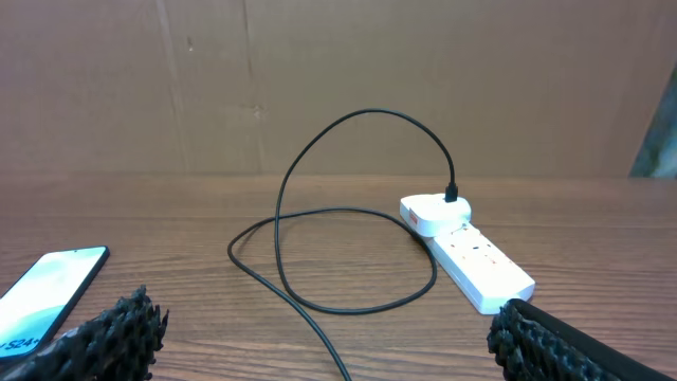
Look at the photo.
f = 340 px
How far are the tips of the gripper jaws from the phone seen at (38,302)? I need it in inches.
15.6in

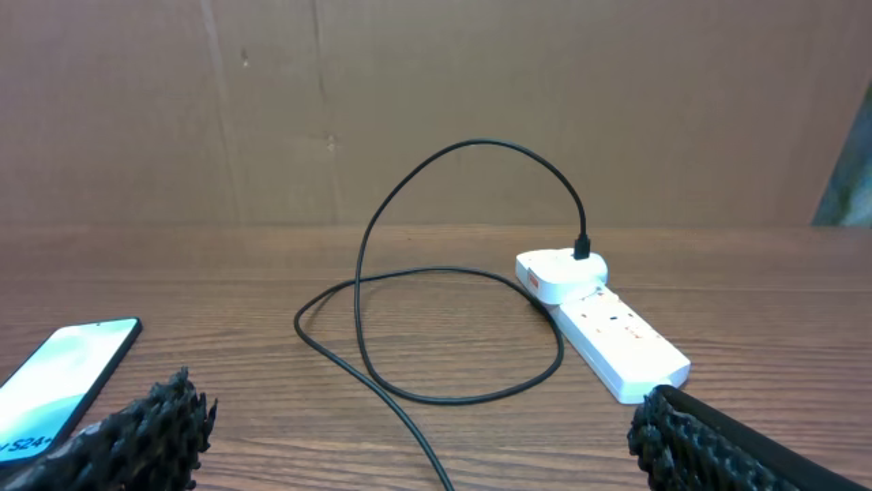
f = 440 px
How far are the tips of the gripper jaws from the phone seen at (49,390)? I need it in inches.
15.6in

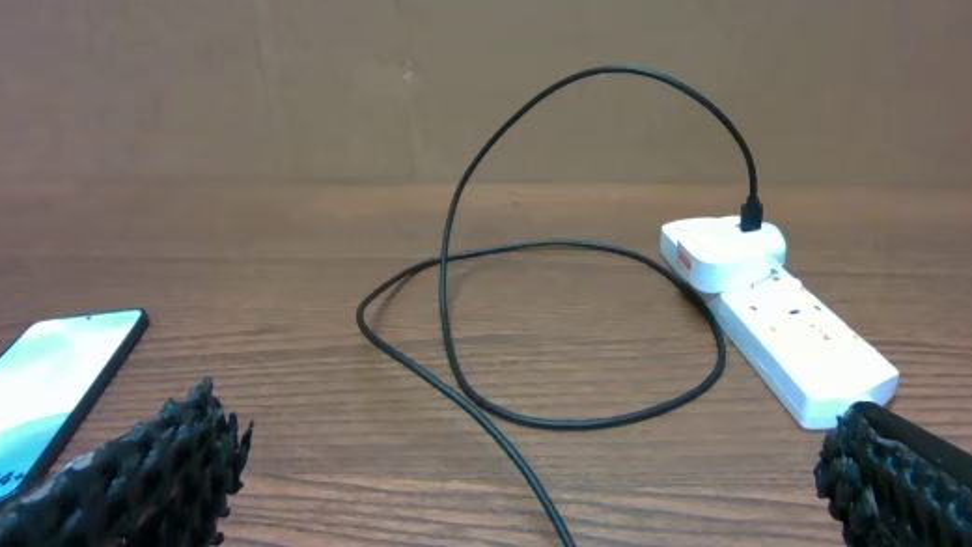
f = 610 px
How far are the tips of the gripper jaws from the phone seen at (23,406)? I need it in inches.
15.6in

